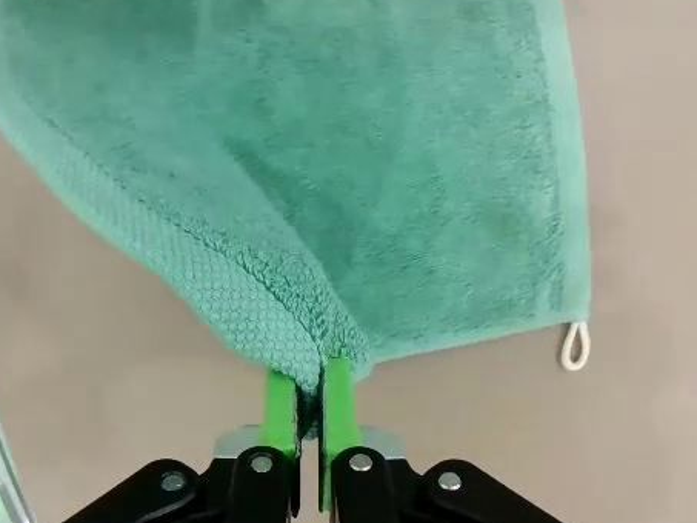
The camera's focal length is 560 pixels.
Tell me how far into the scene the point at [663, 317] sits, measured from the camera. Around 13.0 inches.
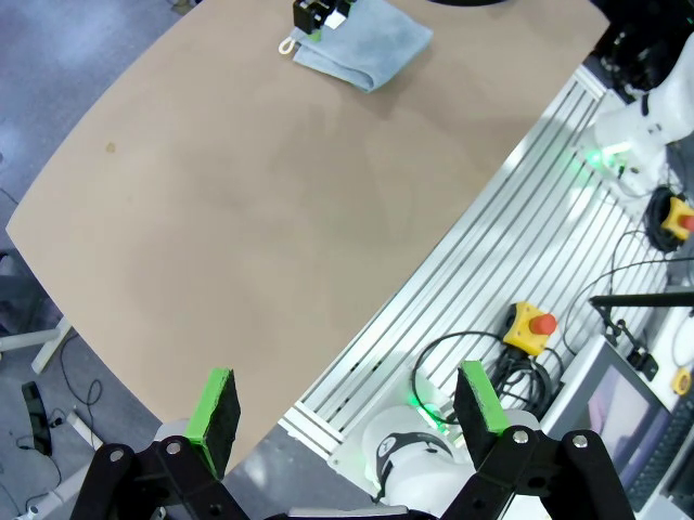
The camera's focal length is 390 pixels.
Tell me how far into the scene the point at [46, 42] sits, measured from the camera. Around 55.7 inches.
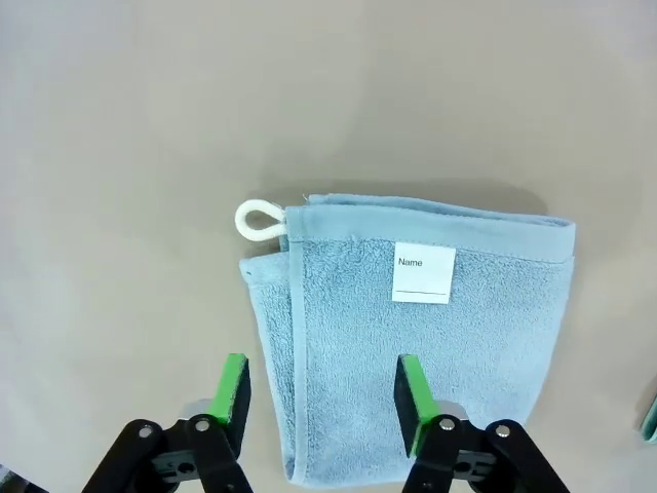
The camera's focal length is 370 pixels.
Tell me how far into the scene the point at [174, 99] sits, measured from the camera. Around 7.3 inches.
